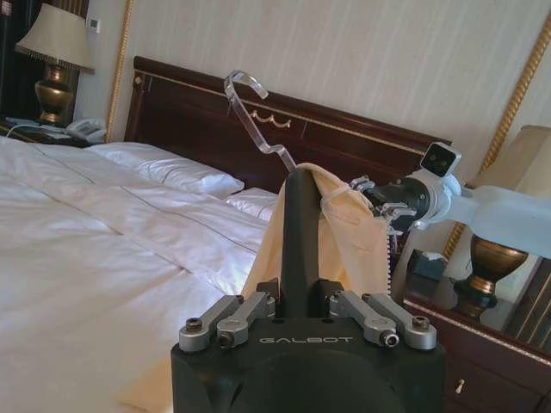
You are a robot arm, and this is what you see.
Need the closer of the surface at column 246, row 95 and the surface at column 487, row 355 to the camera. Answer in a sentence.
Looking at the surface at column 246, row 95 and the surface at column 487, row 355, the camera sits closer to the surface at column 487, row 355.
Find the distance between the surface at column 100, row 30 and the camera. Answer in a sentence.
The distance from the camera to the surface at column 100, row 30 is 2.34 m.
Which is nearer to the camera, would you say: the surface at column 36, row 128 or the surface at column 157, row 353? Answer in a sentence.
The surface at column 36, row 128 and the surface at column 157, row 353 differ in depth, and the closer of them is the surface at column 157, row 353.
